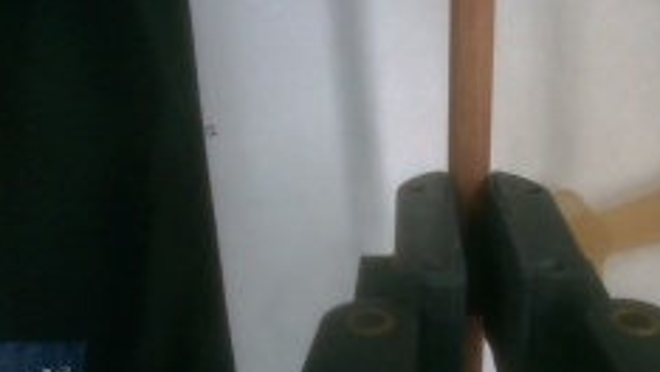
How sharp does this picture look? It looks rather soft and blurry, with grainy detail.
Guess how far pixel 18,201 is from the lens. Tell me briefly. Roughly 7.2 inches from the viewpoint.
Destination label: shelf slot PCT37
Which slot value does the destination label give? The label gives the slot as PCT37.
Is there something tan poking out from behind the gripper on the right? Yes, there is.
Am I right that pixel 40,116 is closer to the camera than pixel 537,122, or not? No.
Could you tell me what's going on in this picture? A dark gripper is around a brown rod in front of a pale surface, with a large dark area on the left and a tan object partly hidden on the right.
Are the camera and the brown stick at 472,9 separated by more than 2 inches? Yes.
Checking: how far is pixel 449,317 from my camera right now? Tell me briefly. Looks like 2.7 inches.
